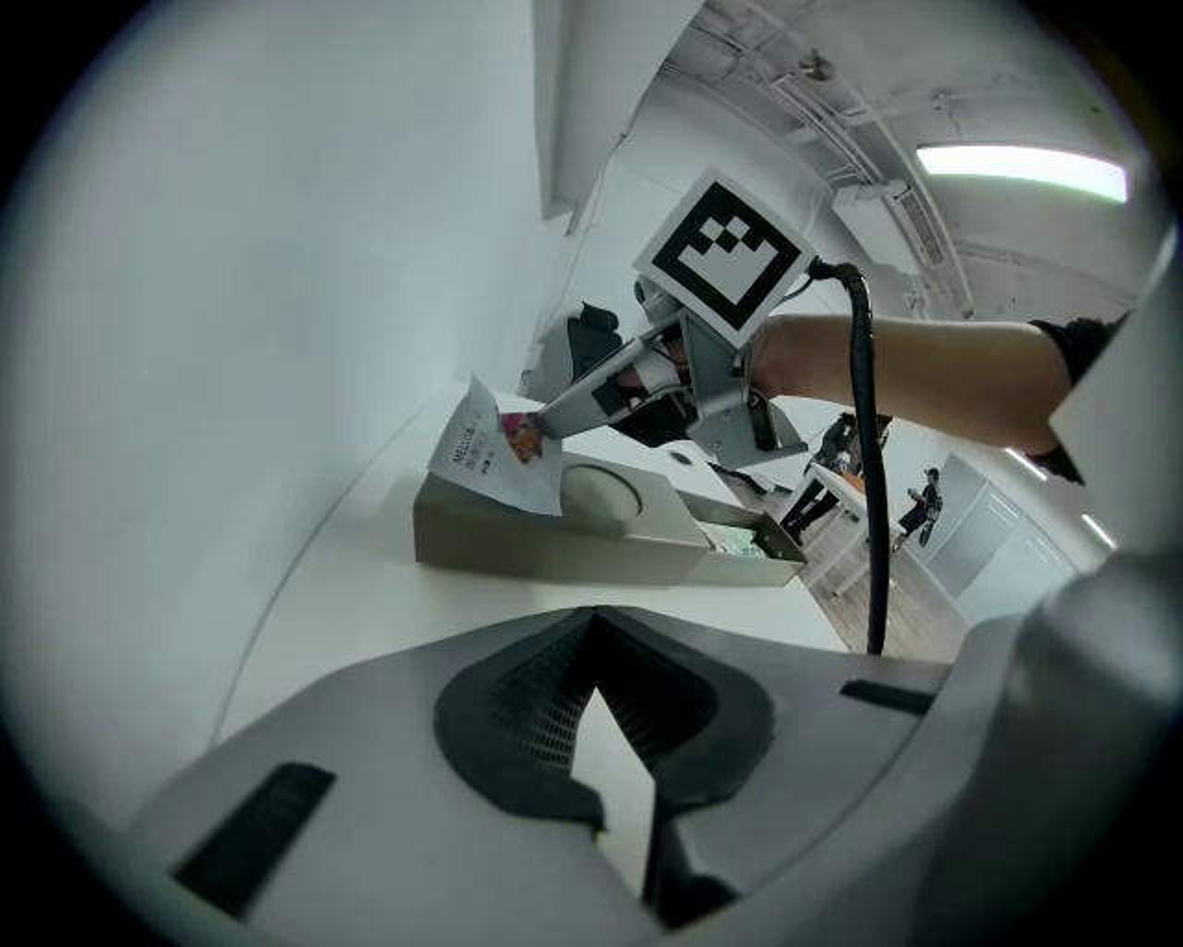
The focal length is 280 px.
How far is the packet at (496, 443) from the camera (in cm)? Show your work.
Physical size ≈ 8.4 cm
Opposite edges: (447, 423), (561, 471)
Size in the image = √((561 − 447)² + (471 − 423)²) = 124 px
Distance from the camera = focal length × physical size ÷ size in the image = 280 × 8.4 ÷ 124 = 19.0 cm
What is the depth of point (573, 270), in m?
1.735
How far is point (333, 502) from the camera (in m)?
0.195
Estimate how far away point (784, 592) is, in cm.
33.5
